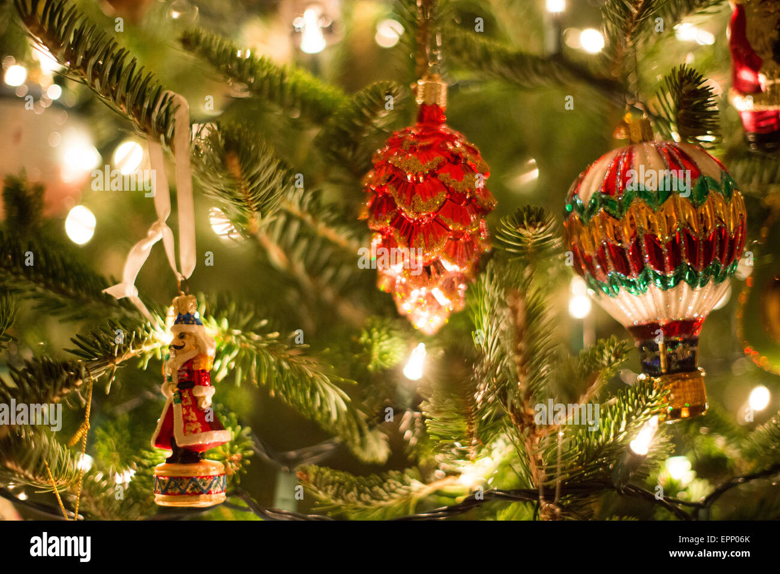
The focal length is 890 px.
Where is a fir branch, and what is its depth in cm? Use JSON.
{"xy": [290, 376], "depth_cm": 37.5}
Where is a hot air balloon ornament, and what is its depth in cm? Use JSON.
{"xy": [657, 252], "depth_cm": 35.2}
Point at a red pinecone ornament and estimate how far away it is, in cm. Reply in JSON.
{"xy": [429, 213], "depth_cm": 35.7}
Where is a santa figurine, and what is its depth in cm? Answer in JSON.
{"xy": [189, 416], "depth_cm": 35.6}
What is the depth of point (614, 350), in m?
0.364
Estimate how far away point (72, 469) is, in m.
0.357
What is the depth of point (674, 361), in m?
0.376
